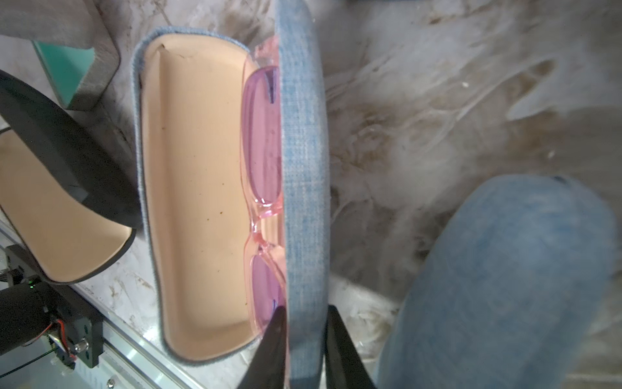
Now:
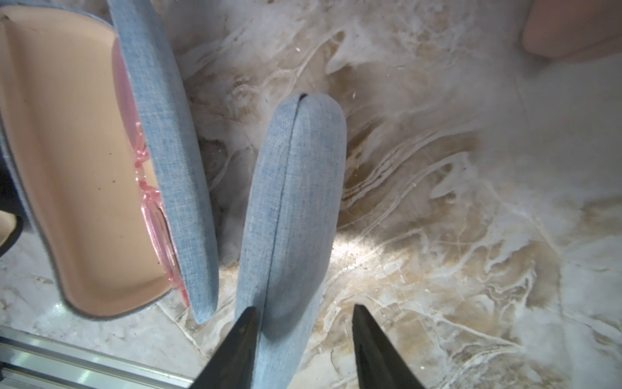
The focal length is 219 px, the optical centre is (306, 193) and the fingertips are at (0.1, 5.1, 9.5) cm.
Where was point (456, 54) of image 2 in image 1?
out of view
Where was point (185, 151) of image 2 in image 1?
[324, 232]
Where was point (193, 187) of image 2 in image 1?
[324, 276]
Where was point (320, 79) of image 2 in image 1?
[494, 126]
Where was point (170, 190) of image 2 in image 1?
[298, 279]
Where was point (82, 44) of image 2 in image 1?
[219, 70]
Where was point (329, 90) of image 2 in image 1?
[506, 142]
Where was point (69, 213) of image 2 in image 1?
[179, 245]
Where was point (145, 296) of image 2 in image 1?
[231, 341]
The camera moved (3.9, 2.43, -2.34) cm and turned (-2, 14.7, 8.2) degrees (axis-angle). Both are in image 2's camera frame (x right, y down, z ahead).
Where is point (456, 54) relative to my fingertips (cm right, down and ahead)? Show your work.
Same point in image 1: out of view, so can't triangulate
Depth by eye ≈ 11.7 cm
Right of the camera ≈ 8.0 cm
Down from the camera ≈ -7.0 cm
From the fingertips = (right, down, depth) − fingertips = (8.0, -7.0, 11.7) − (0.1, 5.1, 9.5) = (7.9, -12.1, 2.2) cm
If I closed now, would that point be between the fingertips? no
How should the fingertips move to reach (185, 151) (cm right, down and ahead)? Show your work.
Same point in image 1: (324, 232)
Lens distortion: small
Without the rotation = (324, 232) rotated by (2, -14.7, -8.2) degrees = (273, 226)
Shift in x = 273 − 185 = 88 px
Pixels from centre = 273 − 306 = -33 px
Depth = (focal length × move right − pixels from centre × move ahead) ÷ shift = (219 × 3.9 − (-33) × (-2.34)) ÷ 88 = (854.1 − 77.22) ÷ 88 = 776.88 ÷ 88 = 8.8 cm
Right of the camera = (x − centre x) × depth ÷ focal length = (185 − 306) × 8.8 ÷ 219 = -4.9 cm
Down from the camera = (y − centre y) × depth ÷ focal length = (151 − 193) × 8.8 ÷ 219 = -1.7 cm
From the fingertips = (right, down, depth) − fingertips = (-4.9, -1.7, 8.8) − (0.1, 5.1, 9.5) = (-5.0, -6.8, -0.7) cm
If I closed now, would that point be between the fingertips? no
